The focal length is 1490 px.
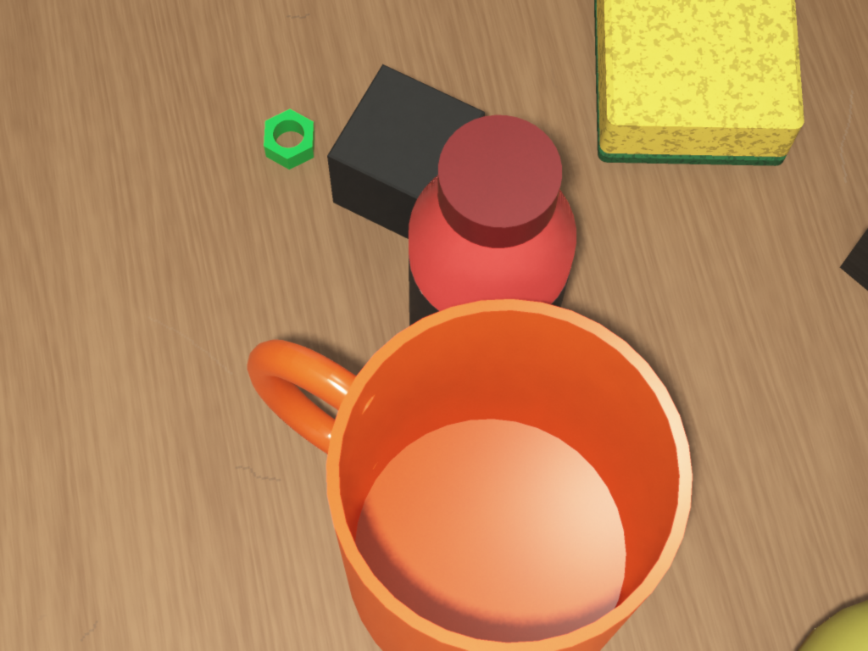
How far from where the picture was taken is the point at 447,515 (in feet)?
1.494

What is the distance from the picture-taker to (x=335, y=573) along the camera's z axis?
45.3 cm

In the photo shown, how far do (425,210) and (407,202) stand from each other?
7.8 centimetres

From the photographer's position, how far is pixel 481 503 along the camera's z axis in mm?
457

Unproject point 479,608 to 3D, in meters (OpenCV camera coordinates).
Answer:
(0.014, 0.085, 0.446)

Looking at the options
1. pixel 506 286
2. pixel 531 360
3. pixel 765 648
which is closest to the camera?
pixel 506 286

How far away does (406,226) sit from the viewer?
1.577 feet

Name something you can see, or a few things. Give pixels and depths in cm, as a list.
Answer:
- nut [286,125]: 49.9 cm
- mug [493,476]: 46.0 cm

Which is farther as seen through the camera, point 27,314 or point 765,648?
point 27,314

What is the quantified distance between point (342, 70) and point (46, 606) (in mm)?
202

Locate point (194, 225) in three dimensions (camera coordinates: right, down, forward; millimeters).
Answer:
(-79, -33, 491)

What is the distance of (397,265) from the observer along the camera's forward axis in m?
0.487

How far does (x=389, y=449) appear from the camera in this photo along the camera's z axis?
0.448 metres

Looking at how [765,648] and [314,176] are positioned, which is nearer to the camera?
[765,648]

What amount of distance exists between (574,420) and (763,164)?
4.81 inches

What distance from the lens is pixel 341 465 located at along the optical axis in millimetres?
367

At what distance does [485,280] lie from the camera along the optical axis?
38.0 centimetres

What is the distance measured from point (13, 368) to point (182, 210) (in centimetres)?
7.5
